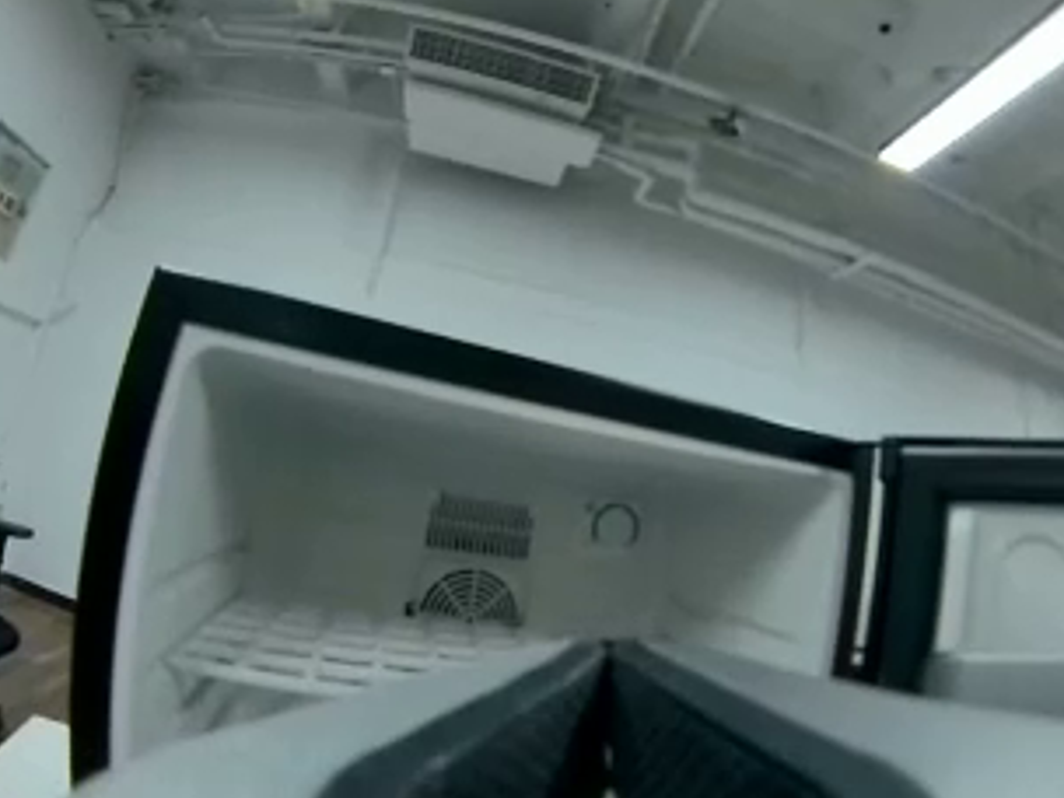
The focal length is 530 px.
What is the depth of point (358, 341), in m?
0.229
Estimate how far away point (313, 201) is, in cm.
268.3
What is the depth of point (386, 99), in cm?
280.4
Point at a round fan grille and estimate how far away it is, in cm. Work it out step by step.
Pixel: (463, 600)
Edges: (425, 591), (516, 600)
Span in the image = √((516 - 425)² + (600 - 591)²) = 91 px
Actual span ≈ 7.8 cm
Depth = focal length · actual span / span in the image = 530 · 7.8 / 91 = 45.4 cm
